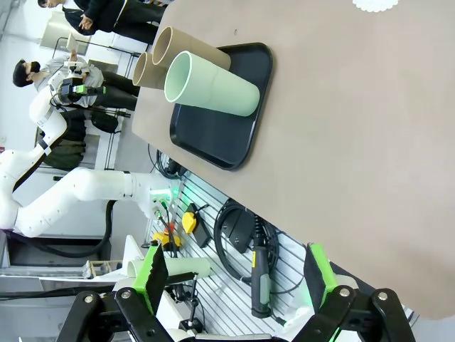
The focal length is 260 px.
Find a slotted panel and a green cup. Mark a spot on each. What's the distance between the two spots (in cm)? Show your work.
Slotted panel: pixel (220, 303), depth ≈ 73.4 cm
Green cup: pixel (213, 87), depth ≈ 39.1 cm
Difference across the image ≈ 52.6 cm
Depth difference = 73.4 - 39.1 = 34.3 cm
Distance = sqrt(difference across the image^2 + depth difference^2) = sqrt(52.6^2 + 34.3^2) = 62.8 cm
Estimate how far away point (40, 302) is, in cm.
270.9
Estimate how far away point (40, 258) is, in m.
3.833
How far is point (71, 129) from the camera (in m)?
3.384
